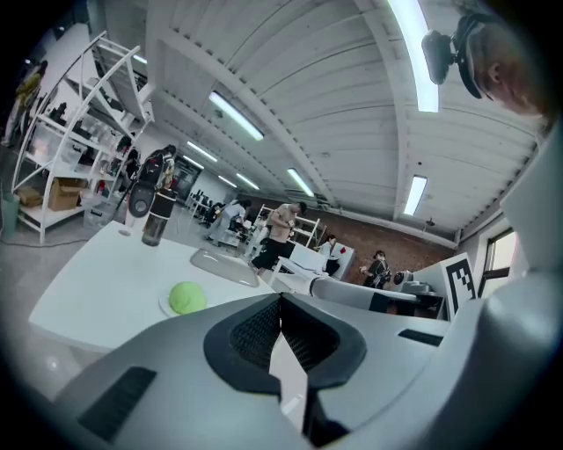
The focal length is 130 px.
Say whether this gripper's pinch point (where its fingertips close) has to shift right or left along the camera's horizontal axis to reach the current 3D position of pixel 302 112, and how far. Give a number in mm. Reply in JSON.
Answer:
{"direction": "right", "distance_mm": 341}

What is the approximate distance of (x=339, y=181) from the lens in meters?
3.231

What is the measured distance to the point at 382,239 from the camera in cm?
322.3

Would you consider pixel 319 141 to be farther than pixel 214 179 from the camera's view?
No

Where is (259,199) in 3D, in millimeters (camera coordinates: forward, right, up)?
(6062, -1017, 1158)

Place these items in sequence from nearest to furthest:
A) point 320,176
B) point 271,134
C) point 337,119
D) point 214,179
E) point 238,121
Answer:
point 337,119 → point 238,121 → point 271,134 → point 320,176 → point 214,179

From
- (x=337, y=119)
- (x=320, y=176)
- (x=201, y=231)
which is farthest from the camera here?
(x=201, y=231)

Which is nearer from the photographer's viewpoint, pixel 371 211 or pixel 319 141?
pixel 319 141

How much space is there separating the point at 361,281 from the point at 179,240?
4618 millimetres

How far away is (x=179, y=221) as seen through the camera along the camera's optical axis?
11.850 ft

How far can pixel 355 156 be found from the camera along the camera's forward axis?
2168 mm

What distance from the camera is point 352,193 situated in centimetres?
344.8

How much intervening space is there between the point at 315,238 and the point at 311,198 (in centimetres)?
148.9

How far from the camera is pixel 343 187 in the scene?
11.064 feet

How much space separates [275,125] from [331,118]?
3.356ft

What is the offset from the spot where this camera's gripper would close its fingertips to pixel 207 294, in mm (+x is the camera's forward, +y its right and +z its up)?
(284, -263, -189)

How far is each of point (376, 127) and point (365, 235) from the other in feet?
9.814

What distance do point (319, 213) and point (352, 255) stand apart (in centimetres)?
209.0

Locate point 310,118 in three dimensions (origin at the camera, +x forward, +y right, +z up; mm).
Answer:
(1836, 484, 1777)

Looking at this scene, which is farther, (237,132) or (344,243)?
(344,243)

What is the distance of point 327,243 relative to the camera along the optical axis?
293.4 centimetres

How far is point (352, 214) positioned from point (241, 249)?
12.277 feet

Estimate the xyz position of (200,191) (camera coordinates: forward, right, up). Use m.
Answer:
(5.139, -3.486, 1.457)

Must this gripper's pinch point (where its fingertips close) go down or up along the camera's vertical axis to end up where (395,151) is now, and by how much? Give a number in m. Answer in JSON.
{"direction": "up", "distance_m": 1.220}

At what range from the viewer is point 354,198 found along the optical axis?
3.605 metres

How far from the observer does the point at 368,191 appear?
2.946 m

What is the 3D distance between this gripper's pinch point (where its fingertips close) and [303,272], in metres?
1.551
